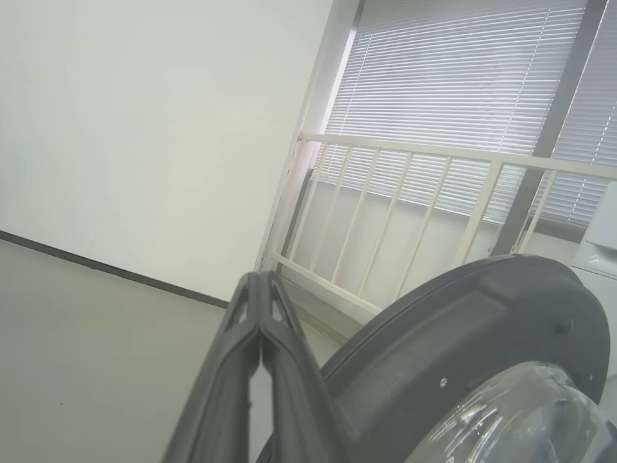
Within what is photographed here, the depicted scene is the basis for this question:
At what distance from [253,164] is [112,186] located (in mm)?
655

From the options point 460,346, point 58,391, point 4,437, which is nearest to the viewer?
point 460,346

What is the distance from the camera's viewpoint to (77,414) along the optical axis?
666 mm

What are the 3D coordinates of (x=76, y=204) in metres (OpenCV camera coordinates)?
(-1.051, -0.119, 1.283)

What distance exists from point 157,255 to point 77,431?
2.830 feet

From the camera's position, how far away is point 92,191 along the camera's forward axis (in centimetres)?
129.1

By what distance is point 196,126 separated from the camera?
1.301m

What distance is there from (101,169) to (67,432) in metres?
1.063

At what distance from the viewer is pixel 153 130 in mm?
1259

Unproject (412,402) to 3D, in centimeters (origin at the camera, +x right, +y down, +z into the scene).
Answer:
(6.3, 10.5, 20.1)

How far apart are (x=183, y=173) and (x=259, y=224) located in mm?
419

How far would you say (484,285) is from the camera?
9.29 inches

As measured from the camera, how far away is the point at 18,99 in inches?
43.02

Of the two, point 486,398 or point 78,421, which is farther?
point 78,421

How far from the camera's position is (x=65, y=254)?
4.391 feet

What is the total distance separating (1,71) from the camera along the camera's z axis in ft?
3.497

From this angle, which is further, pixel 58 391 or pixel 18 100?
pixel 18 100

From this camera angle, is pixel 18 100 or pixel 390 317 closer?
pixel 390 317

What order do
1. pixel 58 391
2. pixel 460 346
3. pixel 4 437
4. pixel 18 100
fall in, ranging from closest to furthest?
1. pixel 460 346
2. pixel 4 437
3. pixel 58 391
4. pixel 18 100

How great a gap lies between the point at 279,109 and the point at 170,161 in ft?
1.766

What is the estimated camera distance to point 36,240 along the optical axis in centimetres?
130.1

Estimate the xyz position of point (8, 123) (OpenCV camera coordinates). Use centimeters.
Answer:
(-123.9, -45.1, 109.9)

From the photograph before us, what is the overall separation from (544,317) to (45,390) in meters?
0.998
